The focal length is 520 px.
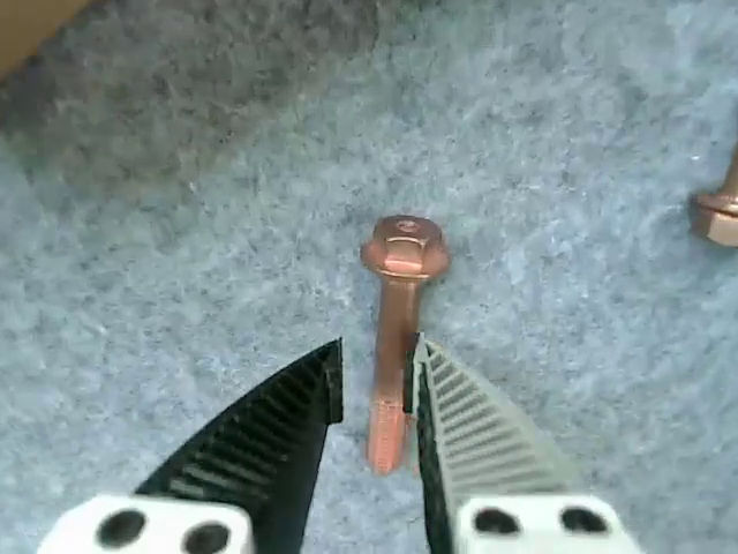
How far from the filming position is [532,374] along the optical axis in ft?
0.44

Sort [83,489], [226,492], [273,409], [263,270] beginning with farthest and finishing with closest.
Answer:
[83,489] > [263,270] > [273,409] > [226,492]

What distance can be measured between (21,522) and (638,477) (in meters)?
0.18

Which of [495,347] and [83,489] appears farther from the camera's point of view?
[83,489]

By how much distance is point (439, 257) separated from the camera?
112mm

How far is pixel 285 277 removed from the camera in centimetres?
12.5

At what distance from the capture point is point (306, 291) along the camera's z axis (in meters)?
0.13

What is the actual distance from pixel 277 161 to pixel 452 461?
0.230 feet

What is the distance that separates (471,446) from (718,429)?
9.1 cm

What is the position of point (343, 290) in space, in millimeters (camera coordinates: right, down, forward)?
(-4, 5, 126)

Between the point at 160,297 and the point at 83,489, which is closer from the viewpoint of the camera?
the point at 160,297

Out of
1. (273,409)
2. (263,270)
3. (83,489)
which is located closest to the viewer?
(273,409)

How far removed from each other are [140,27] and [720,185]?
0.12m

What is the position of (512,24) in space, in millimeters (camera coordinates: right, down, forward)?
(30, -47, 102)

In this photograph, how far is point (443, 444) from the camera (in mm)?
91

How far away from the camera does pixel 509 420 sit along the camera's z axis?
9.6 centimetres

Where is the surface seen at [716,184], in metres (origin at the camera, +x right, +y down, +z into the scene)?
(0.077, -0.019, 0.112)

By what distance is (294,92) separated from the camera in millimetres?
108

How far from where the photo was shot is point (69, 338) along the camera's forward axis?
13.4cm

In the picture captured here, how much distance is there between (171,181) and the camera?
11.7 centimetres

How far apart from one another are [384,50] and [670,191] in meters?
0.07

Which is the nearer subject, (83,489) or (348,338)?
(348,338)

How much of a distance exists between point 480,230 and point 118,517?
8.8cm
